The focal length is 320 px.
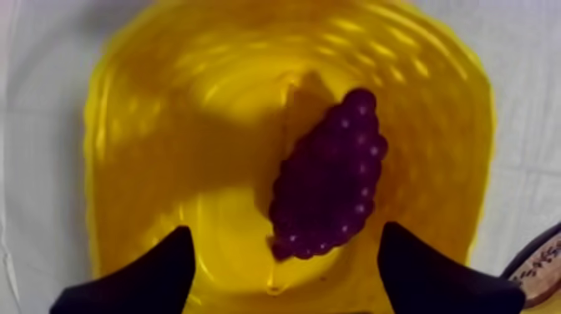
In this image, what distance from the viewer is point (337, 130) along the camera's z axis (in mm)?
214

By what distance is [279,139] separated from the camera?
24.2 centimetres

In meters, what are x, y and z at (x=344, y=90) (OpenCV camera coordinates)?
(0.047, -0.052, 0.234)

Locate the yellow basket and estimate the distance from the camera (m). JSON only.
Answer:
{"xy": [125, 100], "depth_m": 0.161}

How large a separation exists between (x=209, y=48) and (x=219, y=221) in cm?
13.3

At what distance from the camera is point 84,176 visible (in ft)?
0.843

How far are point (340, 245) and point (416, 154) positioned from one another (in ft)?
0.291

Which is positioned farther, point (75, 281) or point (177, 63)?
point (75, 281)

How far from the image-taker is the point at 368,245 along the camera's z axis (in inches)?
9.17

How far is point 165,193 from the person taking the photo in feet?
0.717

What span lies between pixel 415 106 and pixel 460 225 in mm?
76

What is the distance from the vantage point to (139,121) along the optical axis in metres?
0.182

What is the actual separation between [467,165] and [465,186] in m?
0.011

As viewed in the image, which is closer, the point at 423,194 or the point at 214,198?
the point at 423,194

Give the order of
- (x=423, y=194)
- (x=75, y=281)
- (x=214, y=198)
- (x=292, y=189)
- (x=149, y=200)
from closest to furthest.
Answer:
(x=423, y=194) → (x=149, y=200) → (x=292, y=189) → (x=214, y=198) → (x=75, y=281)

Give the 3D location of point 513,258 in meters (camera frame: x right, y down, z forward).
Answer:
(0.237, 0.100, 0.254)

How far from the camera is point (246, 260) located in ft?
0.844

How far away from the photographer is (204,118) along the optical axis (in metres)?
0.239
